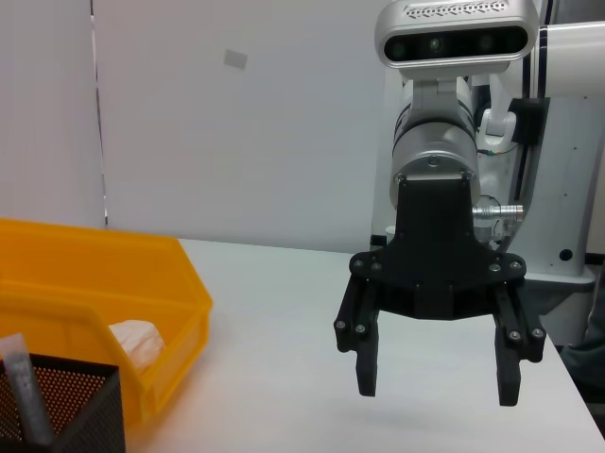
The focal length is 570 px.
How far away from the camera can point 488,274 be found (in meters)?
0.321

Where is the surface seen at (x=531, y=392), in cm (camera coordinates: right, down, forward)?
(21.1, 14.7, 52.1)

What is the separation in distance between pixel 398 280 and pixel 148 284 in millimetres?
271

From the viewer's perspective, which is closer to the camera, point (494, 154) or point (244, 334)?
point (244, 334)

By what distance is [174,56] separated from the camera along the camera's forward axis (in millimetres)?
787

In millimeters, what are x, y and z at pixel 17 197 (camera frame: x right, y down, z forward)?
(-314, -34, 655)

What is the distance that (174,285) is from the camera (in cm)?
52.0

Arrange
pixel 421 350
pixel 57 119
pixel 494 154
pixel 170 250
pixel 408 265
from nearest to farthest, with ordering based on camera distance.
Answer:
1. pixel 408 265
2. pixel 170 250
3. pixel 421 350
4. pixel 57 119
5. pixel 494 154

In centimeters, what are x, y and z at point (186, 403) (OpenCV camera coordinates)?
(-9.2, 14.8, 48.6)

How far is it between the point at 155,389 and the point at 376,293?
0.614 feet

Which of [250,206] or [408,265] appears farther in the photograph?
[250,206]

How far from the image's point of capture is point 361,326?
0.329m

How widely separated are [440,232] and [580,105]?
68.10 inches

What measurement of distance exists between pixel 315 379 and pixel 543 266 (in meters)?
1.680

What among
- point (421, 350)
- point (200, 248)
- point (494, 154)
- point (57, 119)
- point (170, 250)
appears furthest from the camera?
point (494, 154)

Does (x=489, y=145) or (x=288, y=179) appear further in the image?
(x=489, y=145)

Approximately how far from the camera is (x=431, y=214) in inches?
13.09

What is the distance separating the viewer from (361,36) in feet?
2.479

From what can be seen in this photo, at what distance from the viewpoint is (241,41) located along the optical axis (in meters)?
0.772

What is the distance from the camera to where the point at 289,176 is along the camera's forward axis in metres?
0.822

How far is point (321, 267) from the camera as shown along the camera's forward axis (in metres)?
0.769

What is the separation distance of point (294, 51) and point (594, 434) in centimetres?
55.8

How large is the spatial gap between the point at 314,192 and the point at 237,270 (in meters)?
0.165
